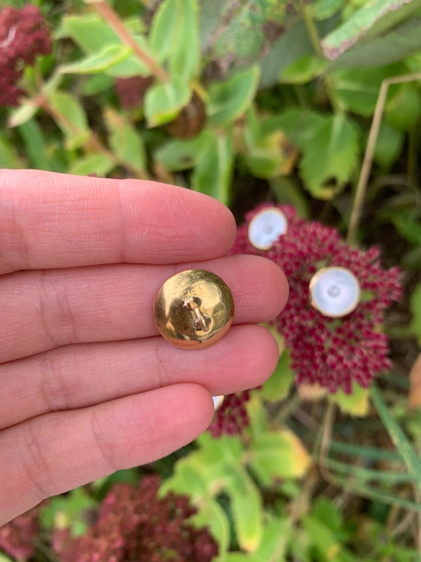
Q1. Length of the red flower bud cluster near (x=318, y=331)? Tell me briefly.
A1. My estimate is 6.8 centimeters.

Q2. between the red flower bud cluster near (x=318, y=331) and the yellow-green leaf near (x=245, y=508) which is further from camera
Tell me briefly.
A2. It would be the yellow-green leaf.

